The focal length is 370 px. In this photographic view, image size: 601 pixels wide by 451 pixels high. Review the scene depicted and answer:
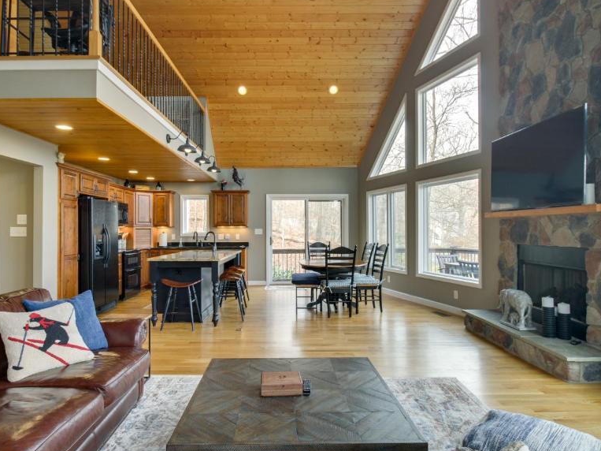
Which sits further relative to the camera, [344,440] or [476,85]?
[476,85]

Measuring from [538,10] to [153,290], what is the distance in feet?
18.1

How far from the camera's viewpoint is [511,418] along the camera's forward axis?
5.74 feet

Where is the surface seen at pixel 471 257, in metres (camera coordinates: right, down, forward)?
(2.43, 0.45, 5.42)

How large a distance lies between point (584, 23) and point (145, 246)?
7583mm

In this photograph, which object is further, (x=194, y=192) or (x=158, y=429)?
(x=194, y=192)

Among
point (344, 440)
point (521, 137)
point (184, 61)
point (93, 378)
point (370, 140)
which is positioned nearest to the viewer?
point (344, 440)

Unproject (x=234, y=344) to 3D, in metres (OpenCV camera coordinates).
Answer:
(-0.73, 1.30, 4.05)

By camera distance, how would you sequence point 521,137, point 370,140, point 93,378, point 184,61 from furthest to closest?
point 370,140 → point 184,61 → point 521,137 → point 93,378

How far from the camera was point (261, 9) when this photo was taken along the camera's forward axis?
5695 mm

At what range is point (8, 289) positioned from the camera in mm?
4699

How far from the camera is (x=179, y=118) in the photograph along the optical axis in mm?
6205

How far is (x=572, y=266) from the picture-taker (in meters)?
3.80

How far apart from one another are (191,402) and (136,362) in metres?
0.82

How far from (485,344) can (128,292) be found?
5.68 m

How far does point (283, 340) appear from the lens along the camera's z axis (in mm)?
4210

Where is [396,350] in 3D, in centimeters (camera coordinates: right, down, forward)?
(100, 131, 395)

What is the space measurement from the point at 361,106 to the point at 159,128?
13.4ft

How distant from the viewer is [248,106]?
7.04 meters

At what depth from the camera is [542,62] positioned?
4.03 metres

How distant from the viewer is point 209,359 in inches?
142

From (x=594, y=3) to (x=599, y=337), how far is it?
9.65ft
